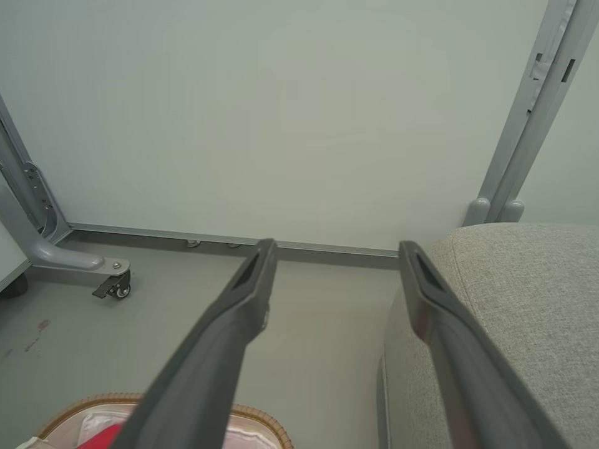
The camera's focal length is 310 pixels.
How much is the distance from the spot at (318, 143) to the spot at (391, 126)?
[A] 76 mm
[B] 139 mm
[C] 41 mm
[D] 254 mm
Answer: B
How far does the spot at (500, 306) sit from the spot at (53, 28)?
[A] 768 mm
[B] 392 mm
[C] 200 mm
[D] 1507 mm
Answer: A
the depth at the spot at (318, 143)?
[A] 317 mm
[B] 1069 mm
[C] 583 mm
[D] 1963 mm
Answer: C
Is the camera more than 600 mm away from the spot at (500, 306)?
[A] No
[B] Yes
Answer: A
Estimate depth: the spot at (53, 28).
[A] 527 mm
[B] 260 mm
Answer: A
